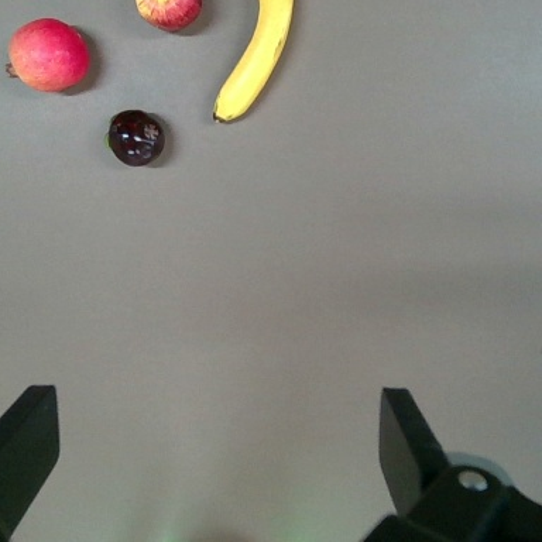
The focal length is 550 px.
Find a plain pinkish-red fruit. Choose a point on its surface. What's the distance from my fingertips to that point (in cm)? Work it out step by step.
Where the fingertips would meet: at (218, 416), depth ~ 16.4 cm
Plain pinkish-red fruit: at (48, 54), depth ~ 55.3 cm
Forward = object depth - fingertip depth = 55.3 - 16.4 = 38.9 cm
Right of the fingertips ~ -19.7 cm
Down from the fingertips ~ -22.0 cm
Total distance = sqrt(forward**2 + right**2 + down**2) = sqrt(38.9**2 + (-19.7)**2 + (-22.0)**2) = 48.8 cm
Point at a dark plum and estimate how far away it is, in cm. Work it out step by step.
Position in the image: (133, 133)
Edges: (107, 138), (164, 138)
Apparent span = 164 - 107 = 57 px
Actual span ~ 5.9 cm
Distance = focal length * actual span / apparent span = 550 * 5.9 / 57 = 56.9 cm
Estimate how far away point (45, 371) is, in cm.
67.6
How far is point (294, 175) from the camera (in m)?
0.621
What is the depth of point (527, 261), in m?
0.616
